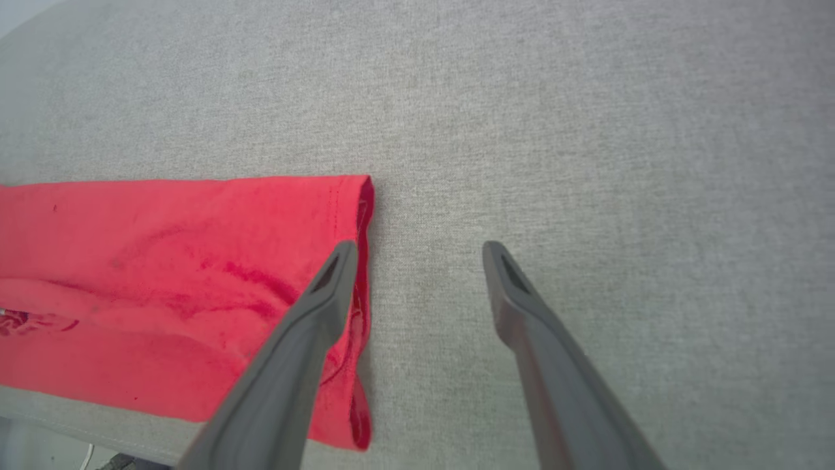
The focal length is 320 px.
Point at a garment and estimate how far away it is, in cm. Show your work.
Location: (164, 261)
Opposite edges: (187, 181), (187, 420)
Apparent span = 420 − 181 = 239 px
Real span ≈ 13.7 cm
Distance = focal length × real span / apparent span = 320 × 13.7 / 239 = 18.3 cm
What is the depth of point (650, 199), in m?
0.140
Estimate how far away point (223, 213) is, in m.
0.175
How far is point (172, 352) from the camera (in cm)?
17.6
